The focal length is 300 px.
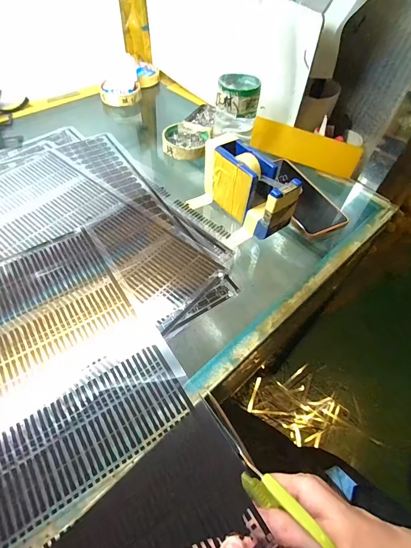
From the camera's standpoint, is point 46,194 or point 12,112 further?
point 12,112

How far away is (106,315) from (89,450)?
0.127 m

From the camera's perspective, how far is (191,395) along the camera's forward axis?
0.285 meters

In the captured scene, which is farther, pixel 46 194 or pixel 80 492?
pixel 46 194

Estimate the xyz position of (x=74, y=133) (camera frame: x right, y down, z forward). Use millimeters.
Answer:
(-235, -253, 537)

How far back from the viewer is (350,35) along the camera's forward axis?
1.622ft

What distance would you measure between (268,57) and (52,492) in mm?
633

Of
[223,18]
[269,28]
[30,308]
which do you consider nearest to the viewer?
[30,308]

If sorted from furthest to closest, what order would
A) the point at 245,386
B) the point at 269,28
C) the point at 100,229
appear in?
the point at 245,386, the point at 269,28, the point at 100,229

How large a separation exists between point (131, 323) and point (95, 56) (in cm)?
68.3

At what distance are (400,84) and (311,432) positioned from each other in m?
0.975

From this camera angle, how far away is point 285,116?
0.511 metres

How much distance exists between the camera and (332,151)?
1.608ft

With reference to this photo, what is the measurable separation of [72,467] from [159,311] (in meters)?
0.156

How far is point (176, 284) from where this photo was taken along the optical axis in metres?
0.353

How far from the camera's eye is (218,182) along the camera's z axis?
0.415 metres

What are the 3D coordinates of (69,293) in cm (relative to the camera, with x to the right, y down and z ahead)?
(-15.3, 2.2, 33.7)

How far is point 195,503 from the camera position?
322 mm

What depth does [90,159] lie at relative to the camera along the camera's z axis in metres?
0.493

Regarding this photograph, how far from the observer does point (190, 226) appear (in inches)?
16.17

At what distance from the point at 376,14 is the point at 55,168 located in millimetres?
547

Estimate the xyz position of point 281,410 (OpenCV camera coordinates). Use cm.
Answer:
(26.3, 47.0, 103.0)

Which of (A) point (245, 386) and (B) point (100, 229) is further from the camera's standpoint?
(A) point (245, 386)
